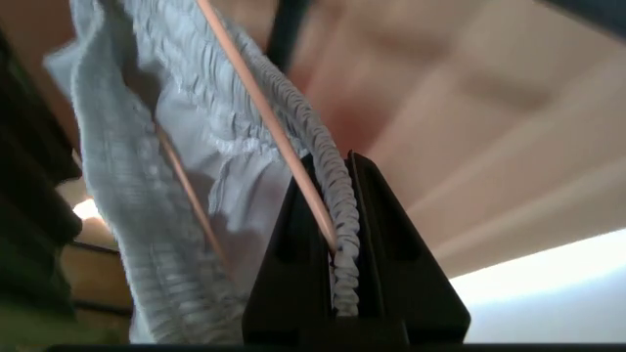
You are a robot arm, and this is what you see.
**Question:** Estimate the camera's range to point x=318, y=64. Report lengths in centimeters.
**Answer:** Roughly 46 centimeters

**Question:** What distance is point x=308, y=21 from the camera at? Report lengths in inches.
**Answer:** Roughly 16 inches

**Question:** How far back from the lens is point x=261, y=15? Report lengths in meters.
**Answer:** Roughly 0.40 meters

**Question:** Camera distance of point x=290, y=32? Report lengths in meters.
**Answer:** Roughly 0.42 meters

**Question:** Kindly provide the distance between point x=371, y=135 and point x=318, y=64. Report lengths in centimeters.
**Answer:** Roughly 20 centimeters

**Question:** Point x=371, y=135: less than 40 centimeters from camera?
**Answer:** Nope

